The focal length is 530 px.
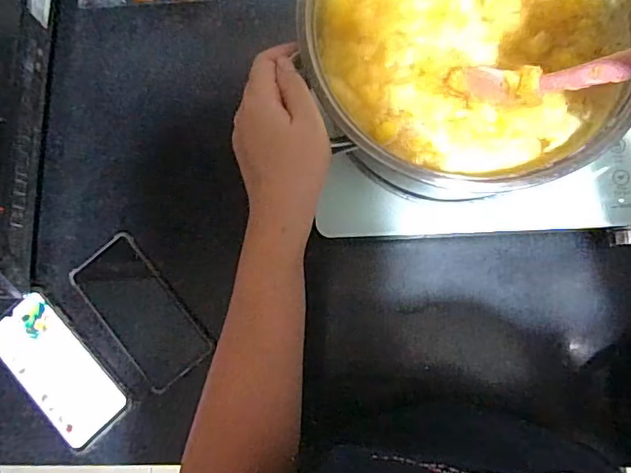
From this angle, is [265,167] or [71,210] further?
[71,210]

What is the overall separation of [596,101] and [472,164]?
109mm

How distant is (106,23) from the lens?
23.81 inches

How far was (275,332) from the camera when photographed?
35.9 cm

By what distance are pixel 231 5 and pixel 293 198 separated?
0.378 m

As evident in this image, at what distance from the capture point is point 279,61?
1.236ft

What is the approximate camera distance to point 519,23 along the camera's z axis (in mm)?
413

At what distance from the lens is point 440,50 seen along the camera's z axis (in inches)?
16.07

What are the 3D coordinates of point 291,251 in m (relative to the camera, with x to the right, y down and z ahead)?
(-0.016, 0.010, 0.358)

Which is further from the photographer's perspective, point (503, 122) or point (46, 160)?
point (46, 160)

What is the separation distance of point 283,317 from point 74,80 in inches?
16.55

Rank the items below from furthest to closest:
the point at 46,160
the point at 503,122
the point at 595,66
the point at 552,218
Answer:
the point at 46,160 → the point at 552,218 → the point at 503,122 → the point at 595,66

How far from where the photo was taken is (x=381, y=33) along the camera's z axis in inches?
16.42

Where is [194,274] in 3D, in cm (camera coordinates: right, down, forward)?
(-13.1, 4.1, 57.5)

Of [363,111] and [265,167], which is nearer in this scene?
[265,167]

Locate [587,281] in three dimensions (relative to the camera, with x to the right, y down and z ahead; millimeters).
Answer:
(283, 47, 540)

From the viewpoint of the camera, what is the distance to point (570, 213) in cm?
49.6

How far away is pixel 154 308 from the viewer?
1.817ft

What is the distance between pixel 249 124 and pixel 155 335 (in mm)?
287

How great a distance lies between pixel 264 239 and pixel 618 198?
34.7 centimetres

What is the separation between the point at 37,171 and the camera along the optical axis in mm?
567

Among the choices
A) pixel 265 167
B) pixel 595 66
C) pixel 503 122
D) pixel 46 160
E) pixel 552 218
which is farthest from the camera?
pixel 46 160

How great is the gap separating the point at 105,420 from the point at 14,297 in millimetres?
158
